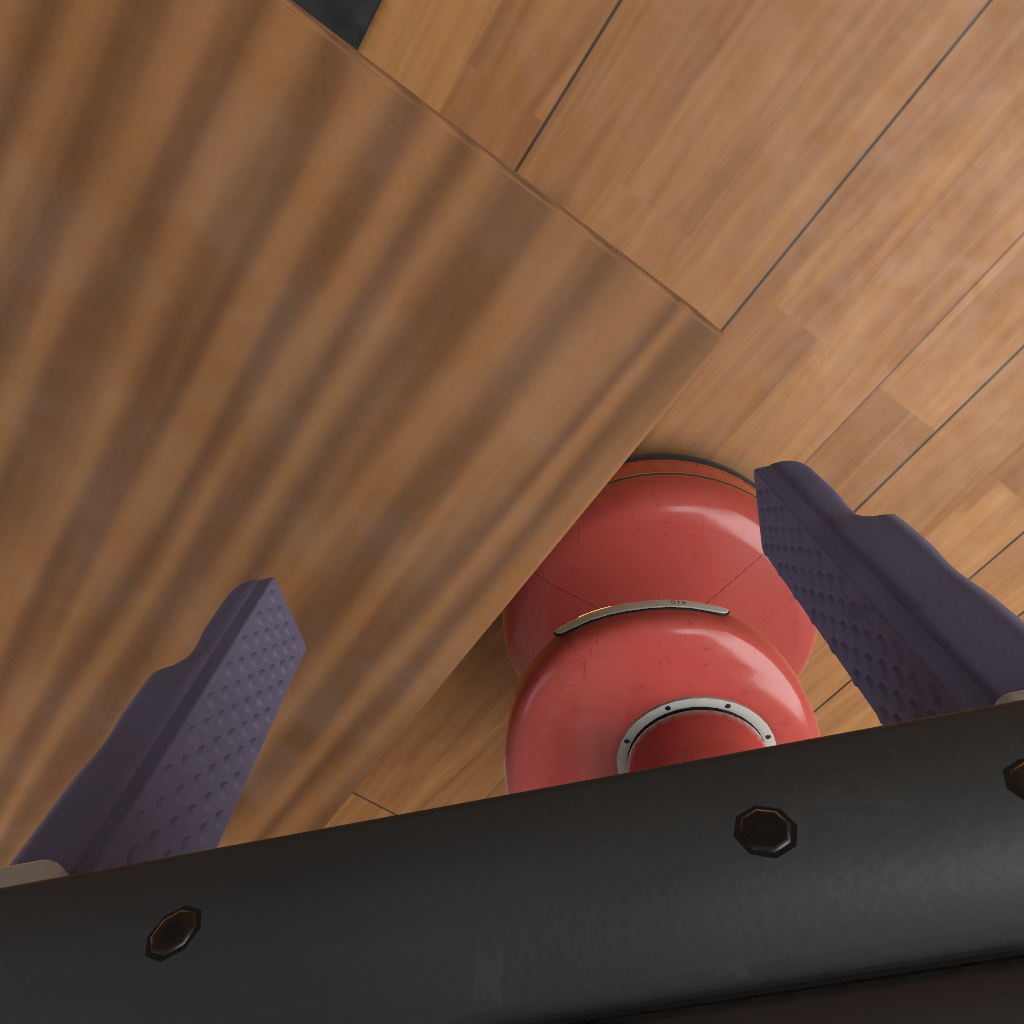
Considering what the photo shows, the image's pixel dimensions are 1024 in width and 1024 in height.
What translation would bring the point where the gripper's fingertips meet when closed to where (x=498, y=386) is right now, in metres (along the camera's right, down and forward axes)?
(-0.005, -0.053, 0.078)

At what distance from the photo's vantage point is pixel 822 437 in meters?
1.055

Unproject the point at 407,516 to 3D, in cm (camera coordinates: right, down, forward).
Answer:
(-3.8, 0.2, 25.2)

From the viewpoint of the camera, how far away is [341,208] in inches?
8.23

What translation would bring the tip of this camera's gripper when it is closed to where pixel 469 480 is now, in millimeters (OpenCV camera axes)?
(-16, -22, 93)

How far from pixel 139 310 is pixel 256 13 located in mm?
94

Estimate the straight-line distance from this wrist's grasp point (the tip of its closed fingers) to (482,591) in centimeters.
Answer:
11.4

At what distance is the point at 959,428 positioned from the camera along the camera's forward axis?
1038 millimetres

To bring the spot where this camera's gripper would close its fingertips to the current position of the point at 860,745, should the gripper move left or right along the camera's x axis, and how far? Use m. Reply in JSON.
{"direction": "right", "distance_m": 0.029}

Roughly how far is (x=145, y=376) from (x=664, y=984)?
244mm

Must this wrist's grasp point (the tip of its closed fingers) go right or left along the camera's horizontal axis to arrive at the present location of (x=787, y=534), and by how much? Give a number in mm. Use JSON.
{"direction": "right", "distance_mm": 49}

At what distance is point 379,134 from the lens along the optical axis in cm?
20.0

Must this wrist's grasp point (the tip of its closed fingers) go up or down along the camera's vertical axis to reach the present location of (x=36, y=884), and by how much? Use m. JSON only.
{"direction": "down", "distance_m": 0.026}

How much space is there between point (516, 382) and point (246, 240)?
3.70 inches

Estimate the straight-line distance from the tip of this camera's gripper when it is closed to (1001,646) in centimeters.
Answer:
9.0

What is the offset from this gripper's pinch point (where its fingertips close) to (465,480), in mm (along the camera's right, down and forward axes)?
(-17, -22, 93)

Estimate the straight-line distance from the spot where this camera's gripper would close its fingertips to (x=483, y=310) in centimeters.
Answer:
10.1

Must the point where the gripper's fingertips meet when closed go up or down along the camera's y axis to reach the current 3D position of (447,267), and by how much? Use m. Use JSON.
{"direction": "up", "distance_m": 0.087}

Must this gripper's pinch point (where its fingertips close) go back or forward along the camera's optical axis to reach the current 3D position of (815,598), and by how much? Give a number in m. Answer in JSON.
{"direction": "back", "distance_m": 0.033}

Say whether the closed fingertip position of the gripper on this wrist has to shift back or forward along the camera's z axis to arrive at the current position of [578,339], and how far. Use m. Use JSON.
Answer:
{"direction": "forward", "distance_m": 0.070}
